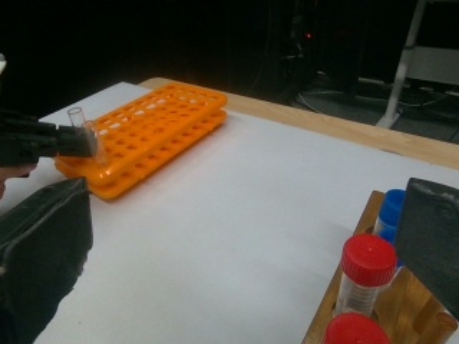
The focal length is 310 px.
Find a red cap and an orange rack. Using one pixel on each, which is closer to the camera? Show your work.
Red cap: pixel (367, 261), depth ≈ 12.7 cm
Orange rack: pixel (147, 132), depth ≈ 40.3 cm
Depths: 12.7 < 40.3
Answer: red cap
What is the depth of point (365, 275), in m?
0.126
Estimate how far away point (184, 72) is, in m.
1.789
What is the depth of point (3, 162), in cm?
29.0
